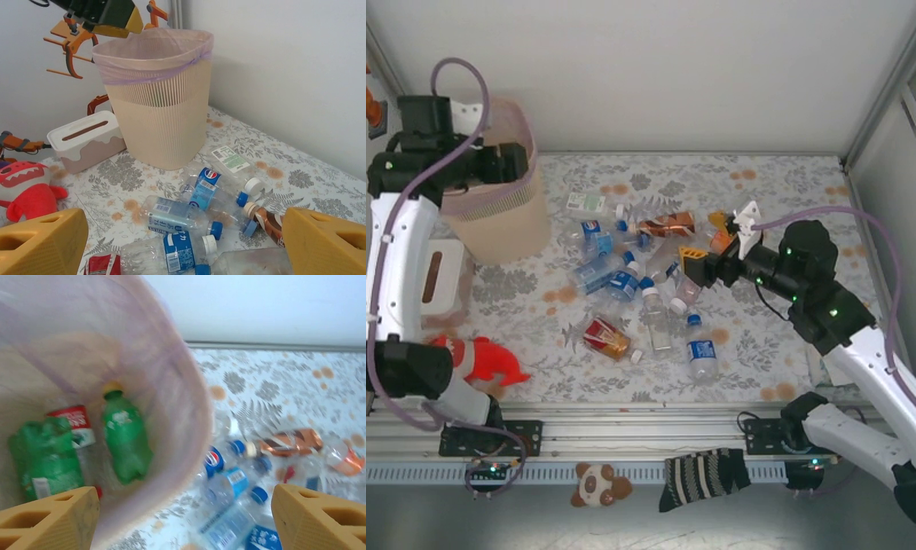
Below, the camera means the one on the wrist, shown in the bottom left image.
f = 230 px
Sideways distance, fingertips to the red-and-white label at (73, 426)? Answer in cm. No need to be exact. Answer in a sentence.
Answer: In the left-right direction, the red-and-white label at (73, 426) is displaced from the claw by 17 cm left.
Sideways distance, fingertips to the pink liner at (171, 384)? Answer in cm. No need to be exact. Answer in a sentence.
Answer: In the left-right direction, the pink liner at (171, 384) is displaced from the claw by 1 cm left.
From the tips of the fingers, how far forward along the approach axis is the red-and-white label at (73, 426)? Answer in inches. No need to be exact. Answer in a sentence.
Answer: The approach depth from the fingertips to the red-and-white label at (73, 426) is about 9 in.
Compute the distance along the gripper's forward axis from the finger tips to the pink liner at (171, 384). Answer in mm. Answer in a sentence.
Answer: The remaining forward travel before the fingers are even with the pink liner at (171, 384) is 134 mm.
